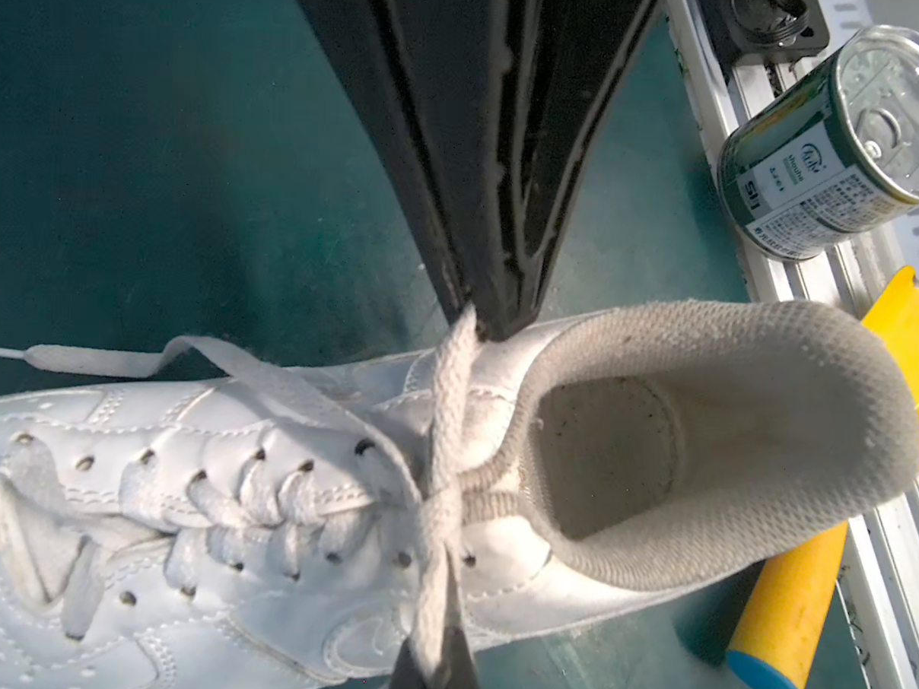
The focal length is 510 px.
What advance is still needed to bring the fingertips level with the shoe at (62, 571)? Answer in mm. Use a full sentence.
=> To be level with the shoe at (62, 571), the gripper must still advance 18 millimetres.
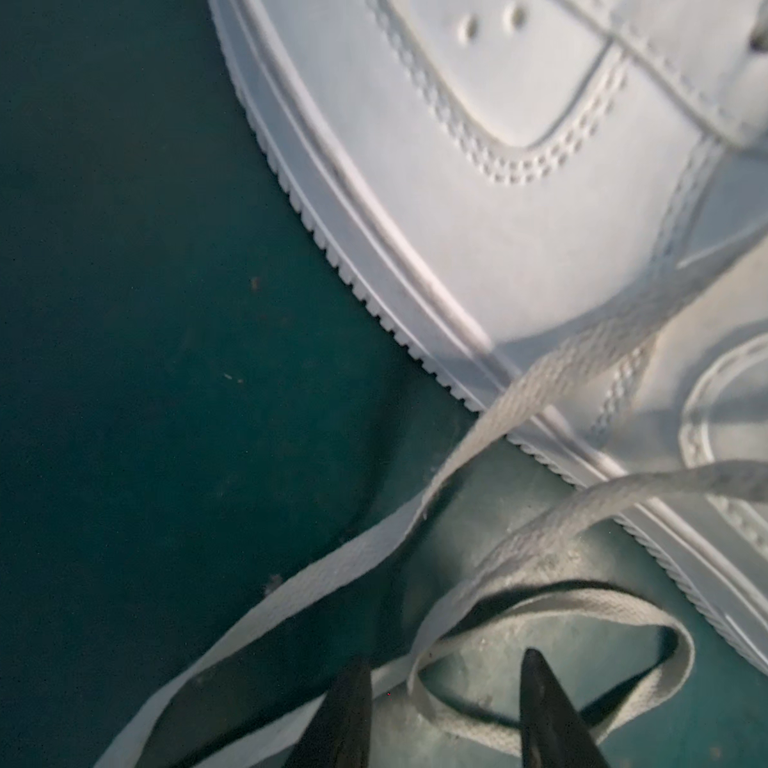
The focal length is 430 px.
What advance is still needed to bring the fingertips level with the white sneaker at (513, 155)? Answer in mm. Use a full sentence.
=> To be level with the white sneaker at (513, 155), the gripper must still advance 16 millimetres.
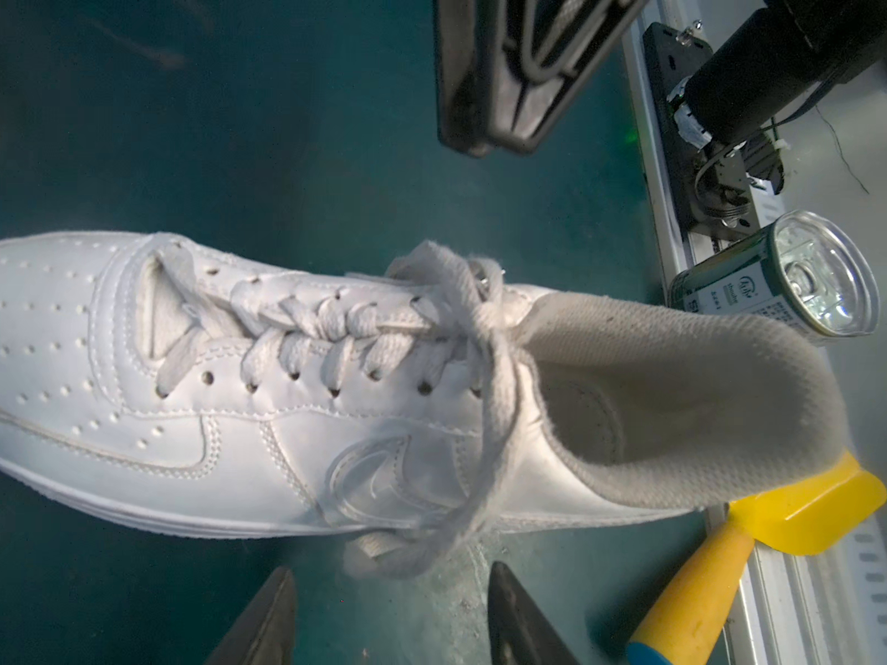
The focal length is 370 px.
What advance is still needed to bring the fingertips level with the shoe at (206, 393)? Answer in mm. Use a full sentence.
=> To be level with the shoe at (206, 393), the gripper must still advance 31 millimetres.
